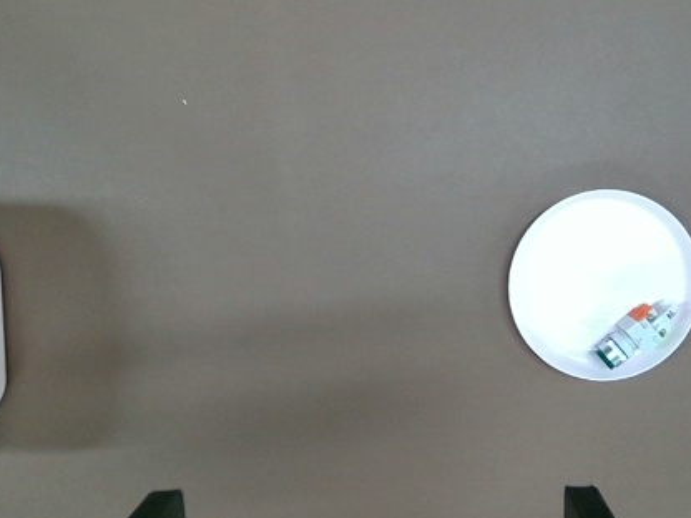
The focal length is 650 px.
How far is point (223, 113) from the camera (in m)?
0.630
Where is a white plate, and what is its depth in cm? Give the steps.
Pixel: (578, 256)
Endpoints: (605, 190), (605, 381)
Apparent span = 381 - 190 = 191 px
True span ≈ 18.5 cm
Depth = focal length * true span / apparent span = 650 * 18.5 / 191 = 63.0 cm
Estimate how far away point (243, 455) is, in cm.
66.0
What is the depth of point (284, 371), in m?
0.651
